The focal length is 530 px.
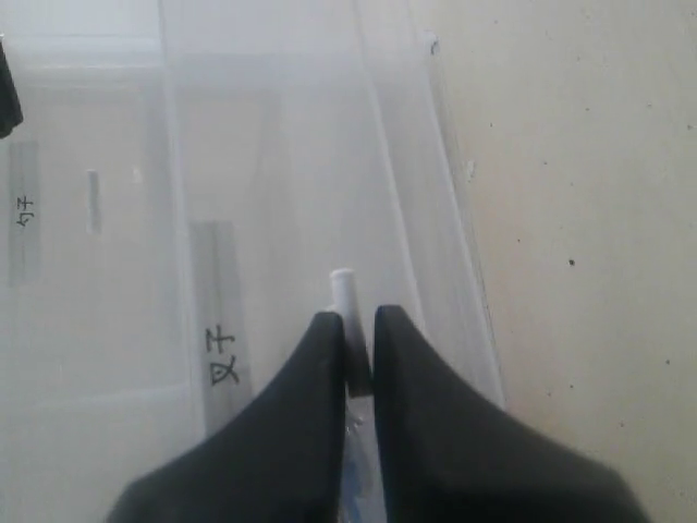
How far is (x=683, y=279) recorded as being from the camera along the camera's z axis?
5.78 inches

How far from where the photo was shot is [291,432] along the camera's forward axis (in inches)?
2.77

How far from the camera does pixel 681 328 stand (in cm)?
14.8

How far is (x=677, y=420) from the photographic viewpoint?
0.151 metres

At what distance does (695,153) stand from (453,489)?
0.127m

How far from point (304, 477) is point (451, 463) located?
16 millimetres

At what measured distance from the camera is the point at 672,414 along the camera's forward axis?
15.3cm

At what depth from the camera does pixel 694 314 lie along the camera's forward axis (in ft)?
0.473

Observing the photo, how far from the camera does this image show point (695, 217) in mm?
142

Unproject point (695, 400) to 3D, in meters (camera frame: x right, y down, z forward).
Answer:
(0.094, 0.044, 0.145)

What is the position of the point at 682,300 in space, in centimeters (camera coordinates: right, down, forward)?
(9.1, 1.7, 14.8)

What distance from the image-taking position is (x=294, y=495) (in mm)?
52

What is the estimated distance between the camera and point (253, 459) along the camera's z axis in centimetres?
6.2

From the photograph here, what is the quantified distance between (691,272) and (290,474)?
0.132m

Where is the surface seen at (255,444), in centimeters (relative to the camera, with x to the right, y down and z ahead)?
(-1.1, 2.6, 6.7)
